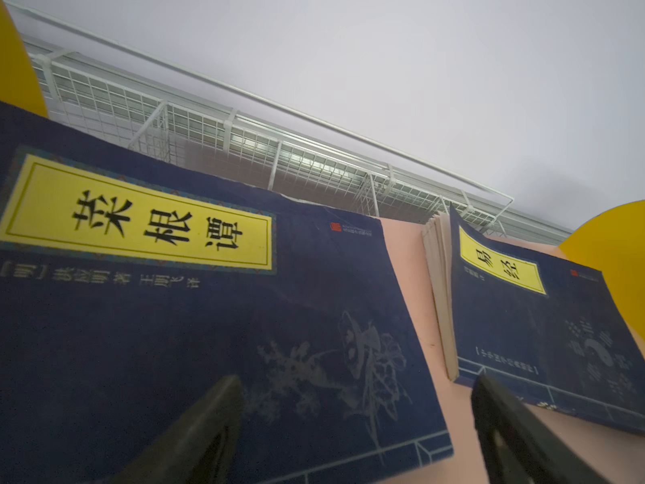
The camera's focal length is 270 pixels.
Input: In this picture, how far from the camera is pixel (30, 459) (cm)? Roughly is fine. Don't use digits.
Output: eight centimetres
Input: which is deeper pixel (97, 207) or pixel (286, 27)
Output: pixel (286, 27)
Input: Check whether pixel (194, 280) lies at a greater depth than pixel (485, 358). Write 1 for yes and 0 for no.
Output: 0
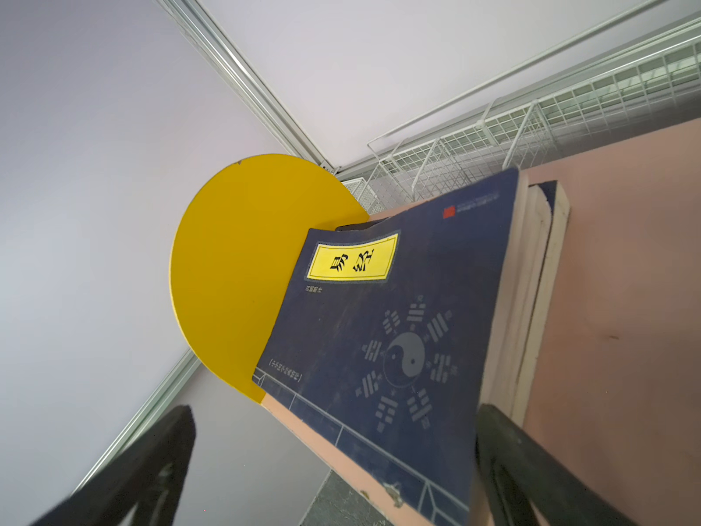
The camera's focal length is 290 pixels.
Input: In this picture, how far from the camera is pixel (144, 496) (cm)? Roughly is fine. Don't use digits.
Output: seven centimetres
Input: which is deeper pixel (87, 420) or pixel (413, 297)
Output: pixel (87, 420)
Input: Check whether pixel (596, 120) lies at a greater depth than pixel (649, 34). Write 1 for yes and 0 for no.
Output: 1
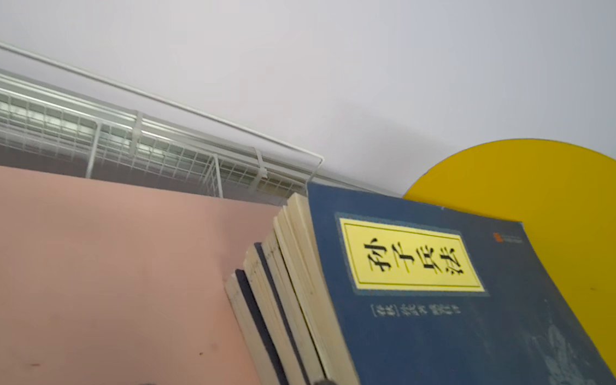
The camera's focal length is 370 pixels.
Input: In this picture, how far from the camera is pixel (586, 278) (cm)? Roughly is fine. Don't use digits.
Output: twenty-five centimetres
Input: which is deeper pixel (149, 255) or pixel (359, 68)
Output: pixel (359, 68)
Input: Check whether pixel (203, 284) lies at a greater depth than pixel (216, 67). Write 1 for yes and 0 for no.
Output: 0
